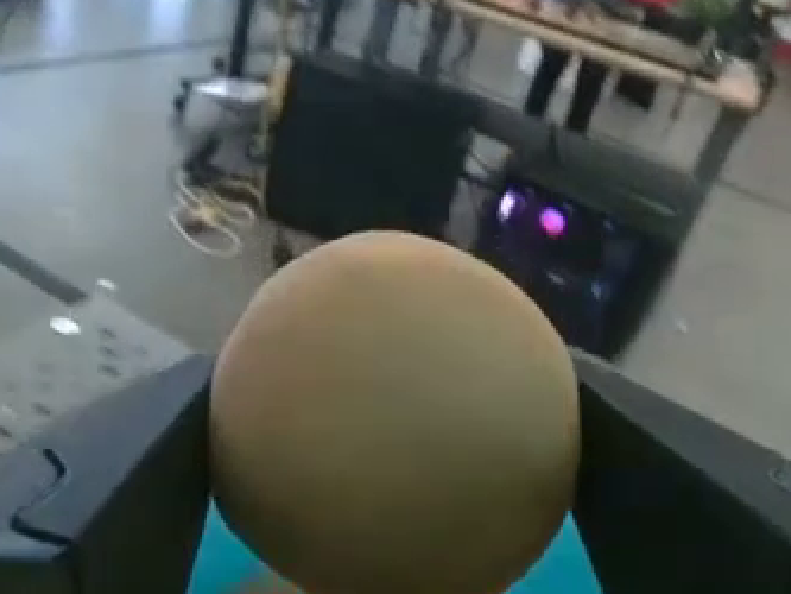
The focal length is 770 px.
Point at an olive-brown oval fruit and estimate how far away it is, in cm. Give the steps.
Pixel: (393, 414)
Edges: (240, 319), (549, 535)
Size in the image = √((549 - 240)² + (535 - 319)²) = 377 px
True size ≈ 4.3 cm
Depth = focal length × true size / size in the image = 770 × 4.3 / 377 = 8.8 cm
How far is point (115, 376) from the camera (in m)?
0.295
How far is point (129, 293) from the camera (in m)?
2.085
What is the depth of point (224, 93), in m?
3.076
